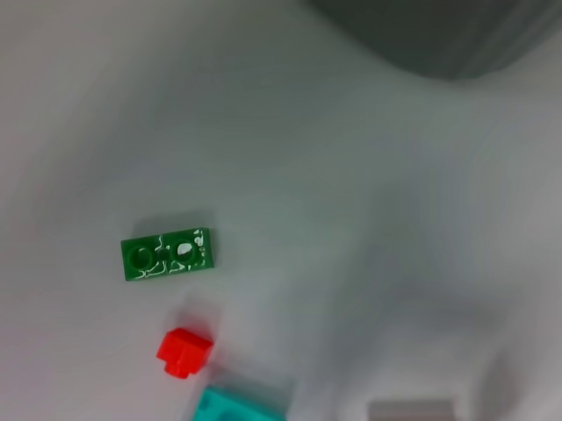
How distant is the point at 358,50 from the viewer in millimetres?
204

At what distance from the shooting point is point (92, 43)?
21.3 centimetres

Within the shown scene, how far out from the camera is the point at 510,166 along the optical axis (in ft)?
0.65

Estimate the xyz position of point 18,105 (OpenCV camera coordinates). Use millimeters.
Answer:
(-106, -43, 213)

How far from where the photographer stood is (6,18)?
0.22 meters

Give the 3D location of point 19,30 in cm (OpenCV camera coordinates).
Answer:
(-10.7, -7.3, 21.6)

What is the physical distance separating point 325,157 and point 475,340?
0.283 ft

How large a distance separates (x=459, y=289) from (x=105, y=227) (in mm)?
135

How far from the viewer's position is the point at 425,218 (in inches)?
7.80

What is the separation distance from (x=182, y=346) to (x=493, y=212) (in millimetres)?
122

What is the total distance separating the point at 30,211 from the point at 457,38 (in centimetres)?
17.6

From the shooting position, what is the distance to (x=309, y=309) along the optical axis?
19.8cm

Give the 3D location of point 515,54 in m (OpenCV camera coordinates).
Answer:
(0.085, -0.059, 0.200)

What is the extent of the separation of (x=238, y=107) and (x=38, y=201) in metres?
0.09

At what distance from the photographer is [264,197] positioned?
0.20 m

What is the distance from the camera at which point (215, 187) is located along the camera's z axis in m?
0.20

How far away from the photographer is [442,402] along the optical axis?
192 mm

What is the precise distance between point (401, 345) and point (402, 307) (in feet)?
0.04
